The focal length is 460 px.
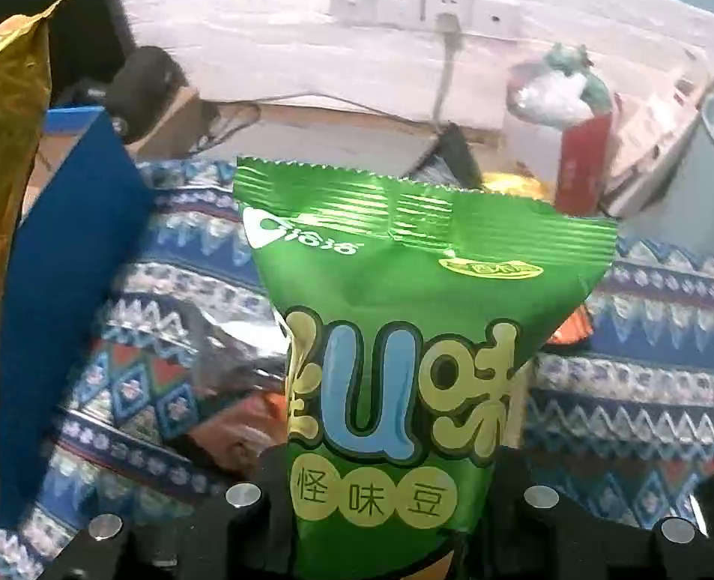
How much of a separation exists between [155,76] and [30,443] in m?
0.856

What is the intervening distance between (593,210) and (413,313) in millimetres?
828

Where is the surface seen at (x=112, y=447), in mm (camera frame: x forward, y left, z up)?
(262, 163, -102)

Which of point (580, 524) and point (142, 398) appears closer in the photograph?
point (580, 524)

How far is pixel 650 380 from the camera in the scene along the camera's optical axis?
11.04 inches

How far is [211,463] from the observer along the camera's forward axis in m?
0.215

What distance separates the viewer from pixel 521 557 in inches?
2.62

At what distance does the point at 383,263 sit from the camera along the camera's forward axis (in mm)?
78

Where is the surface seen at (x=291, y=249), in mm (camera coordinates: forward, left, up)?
(82, 12, 7)

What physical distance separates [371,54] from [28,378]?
0.805 meters

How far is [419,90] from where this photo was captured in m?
0.863

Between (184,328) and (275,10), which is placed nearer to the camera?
(184,328)

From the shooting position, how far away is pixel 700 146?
1.904 ft

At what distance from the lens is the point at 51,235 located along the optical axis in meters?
0.266

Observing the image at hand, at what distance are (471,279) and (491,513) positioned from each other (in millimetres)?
44

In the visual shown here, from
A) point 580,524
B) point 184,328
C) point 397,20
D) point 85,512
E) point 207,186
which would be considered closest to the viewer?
point 580,524

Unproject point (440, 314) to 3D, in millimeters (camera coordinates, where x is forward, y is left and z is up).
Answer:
(74, -14, -4)

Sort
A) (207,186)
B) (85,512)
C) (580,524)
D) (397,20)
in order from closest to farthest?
1. (580,524)
2. (85,512)
3. (207,186)
4. (397,20)

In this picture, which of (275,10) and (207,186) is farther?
(275,10)

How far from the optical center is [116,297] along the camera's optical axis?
0.329 meters

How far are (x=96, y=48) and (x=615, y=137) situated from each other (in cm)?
107.7

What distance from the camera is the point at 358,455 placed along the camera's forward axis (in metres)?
0.072

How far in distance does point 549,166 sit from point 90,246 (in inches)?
24.55
